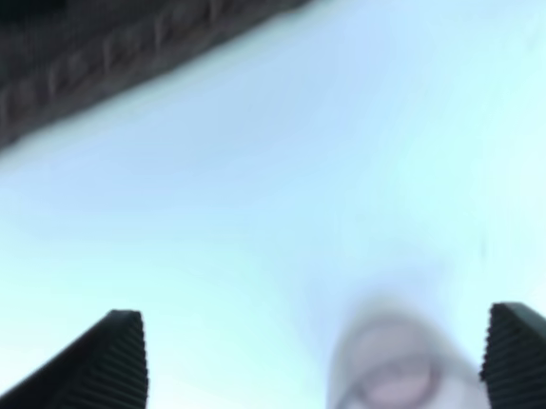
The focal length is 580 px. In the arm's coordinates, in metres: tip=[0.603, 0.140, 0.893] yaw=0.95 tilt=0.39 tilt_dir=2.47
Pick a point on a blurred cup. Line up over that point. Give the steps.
Blurred cup: pixel (391, 380)
Going straight down, the gripper lands at: (299, 242)
Offset right in the image ≈ 0.044 m
Offset up in the image ≈ -0.069 m
Image right, in the arm's axes = (cos(yaw), sin(yaw)) = (cos(0.95), sin(0.95)) = (0.582, 0.813)
Image up, in the arm's axes = (-sin(yaw), cos(yaw)) = (-0.813, 0.582)
Move = offset right * image right + offset up * image up = 0.044 * (0.582, 0.813) + (-0.069) * (-0.813, 0.582) = (0.082, -0.004) m
Goal = tip + move = (0.603, 0.140) + (0.082, -0.004) = (0.685, 0.136) m
Length of the move = sqrt(0.082^2 + (-0.004)^2) = 0.082 m
Lined up already (within 0.02 m)? 0.082 >= 0.02, so no
